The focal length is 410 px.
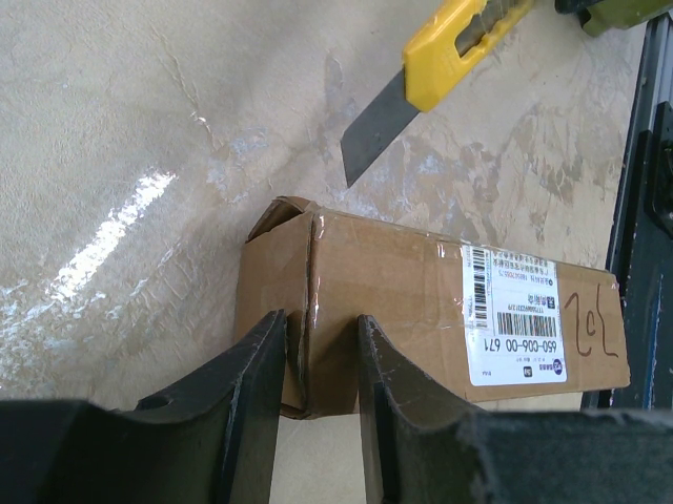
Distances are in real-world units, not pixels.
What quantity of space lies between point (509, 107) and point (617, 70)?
0.903ft

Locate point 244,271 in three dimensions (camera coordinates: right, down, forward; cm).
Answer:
(-4.6, 0.8, 19.3)

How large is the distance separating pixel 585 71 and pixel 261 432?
0.53 metres

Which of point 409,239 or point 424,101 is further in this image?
point 409,239

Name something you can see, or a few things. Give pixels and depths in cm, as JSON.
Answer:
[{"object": "blade", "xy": [370, 131], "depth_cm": 12.0}, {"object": "yellow utility knife", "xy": [452, 47], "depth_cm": 10.9}, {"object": "white label", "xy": [515, 315], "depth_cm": 19.8}]

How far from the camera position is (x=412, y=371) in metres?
0.09

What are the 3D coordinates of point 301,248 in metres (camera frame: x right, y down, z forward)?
(-0.015, -0.003, 0.147)

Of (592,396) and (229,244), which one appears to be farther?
(592,396)

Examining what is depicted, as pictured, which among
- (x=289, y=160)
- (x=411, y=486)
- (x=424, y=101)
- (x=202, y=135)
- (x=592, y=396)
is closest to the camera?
(x=411, y=486)

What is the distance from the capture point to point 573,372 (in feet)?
0.70

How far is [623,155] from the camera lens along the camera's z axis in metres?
0.48

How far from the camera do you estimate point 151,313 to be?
175 mm

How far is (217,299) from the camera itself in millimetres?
191

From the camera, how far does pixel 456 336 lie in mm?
174

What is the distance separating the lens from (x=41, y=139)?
0.16 meters

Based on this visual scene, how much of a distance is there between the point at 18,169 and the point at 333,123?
156 millimetres

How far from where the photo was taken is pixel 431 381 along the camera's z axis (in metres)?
0.09

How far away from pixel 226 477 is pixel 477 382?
0.449ft
